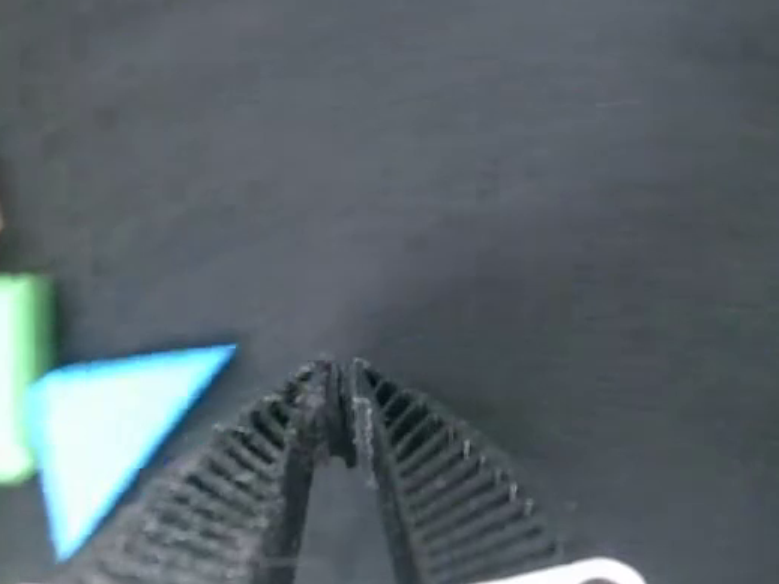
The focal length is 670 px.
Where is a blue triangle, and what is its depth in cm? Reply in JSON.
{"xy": [101, 416], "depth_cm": 12.5}
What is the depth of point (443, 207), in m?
0.133
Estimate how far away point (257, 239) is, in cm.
13.3
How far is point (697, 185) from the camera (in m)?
0.134
